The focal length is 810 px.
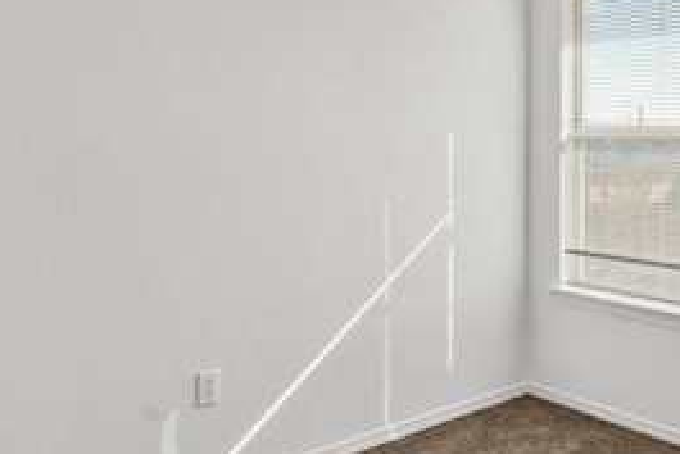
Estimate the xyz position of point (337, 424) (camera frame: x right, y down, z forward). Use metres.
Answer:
(0.01, 0.73, 3.16)

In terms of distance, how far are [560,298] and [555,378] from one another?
0.37m

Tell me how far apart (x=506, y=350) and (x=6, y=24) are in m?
2.44

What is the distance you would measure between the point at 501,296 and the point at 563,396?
20.4 inches

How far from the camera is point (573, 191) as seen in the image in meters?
3.56

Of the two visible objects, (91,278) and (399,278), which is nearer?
(91,278)

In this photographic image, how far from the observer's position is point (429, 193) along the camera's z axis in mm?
3319

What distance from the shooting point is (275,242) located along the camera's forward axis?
2.92m

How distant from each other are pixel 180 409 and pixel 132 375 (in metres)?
0.21

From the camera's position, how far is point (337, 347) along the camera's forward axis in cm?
312

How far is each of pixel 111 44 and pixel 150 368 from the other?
1.01 m

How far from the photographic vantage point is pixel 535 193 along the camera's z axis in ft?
12.1

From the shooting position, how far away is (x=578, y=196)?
3.55m

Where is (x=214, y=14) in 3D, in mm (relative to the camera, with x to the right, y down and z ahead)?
(-406, -708, 2697)

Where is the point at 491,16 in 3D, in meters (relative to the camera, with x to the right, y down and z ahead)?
(0.67, -0.93, 3.47)

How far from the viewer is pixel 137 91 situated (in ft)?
8.45

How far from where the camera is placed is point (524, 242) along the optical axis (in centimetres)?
373

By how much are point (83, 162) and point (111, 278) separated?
0.36m

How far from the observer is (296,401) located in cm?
304

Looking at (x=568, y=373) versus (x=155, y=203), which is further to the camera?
(x=568, y=373)

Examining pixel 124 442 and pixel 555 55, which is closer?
pixel 124 442
